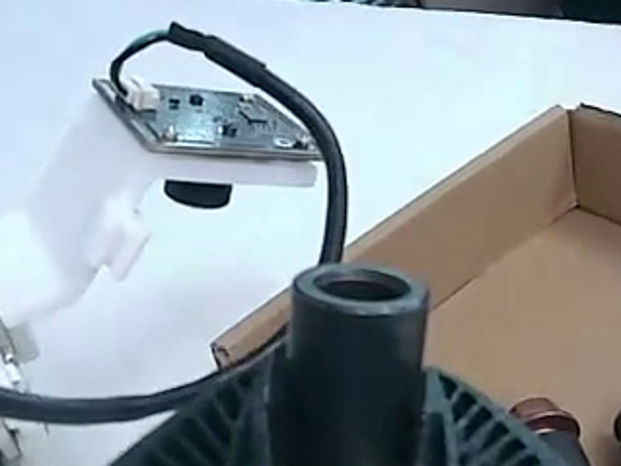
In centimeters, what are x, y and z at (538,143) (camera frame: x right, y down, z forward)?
(8.4, -3.3, 31.9)

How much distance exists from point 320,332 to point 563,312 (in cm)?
20.0

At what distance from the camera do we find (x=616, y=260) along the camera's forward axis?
1.029 ft

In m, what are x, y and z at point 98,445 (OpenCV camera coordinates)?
(-0.070, 0.070, 0.297)

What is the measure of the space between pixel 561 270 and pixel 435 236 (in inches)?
2.09

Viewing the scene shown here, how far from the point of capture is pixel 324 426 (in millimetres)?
122

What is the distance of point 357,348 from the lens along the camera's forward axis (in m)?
0.117

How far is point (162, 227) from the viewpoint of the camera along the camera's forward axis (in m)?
0.397

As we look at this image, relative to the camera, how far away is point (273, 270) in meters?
0.354

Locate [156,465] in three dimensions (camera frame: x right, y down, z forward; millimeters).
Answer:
(-18, 27, 106)

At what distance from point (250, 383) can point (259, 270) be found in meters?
0.232

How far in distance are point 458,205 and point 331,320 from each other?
194 mm

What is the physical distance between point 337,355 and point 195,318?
0.753ft

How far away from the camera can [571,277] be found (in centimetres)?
31.2

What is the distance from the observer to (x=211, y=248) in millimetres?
375

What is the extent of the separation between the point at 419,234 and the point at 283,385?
17.5 centimetres

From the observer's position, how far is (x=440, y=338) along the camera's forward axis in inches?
11.84

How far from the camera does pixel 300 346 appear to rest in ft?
0.399
